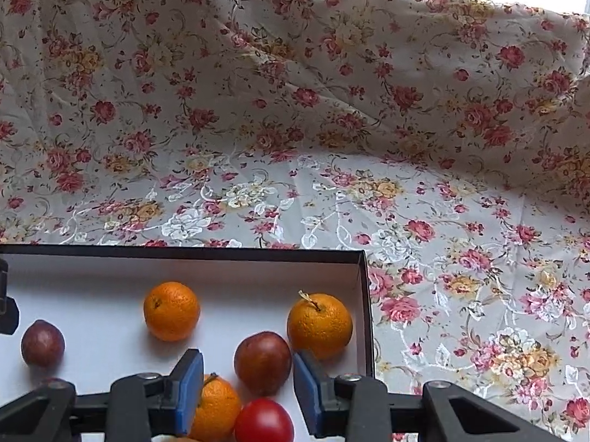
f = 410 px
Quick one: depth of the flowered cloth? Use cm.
44.8 centimeters
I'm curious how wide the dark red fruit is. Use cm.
3.9 centimeters
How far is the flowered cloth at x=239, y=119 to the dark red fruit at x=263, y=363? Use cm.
30.4 centimeters
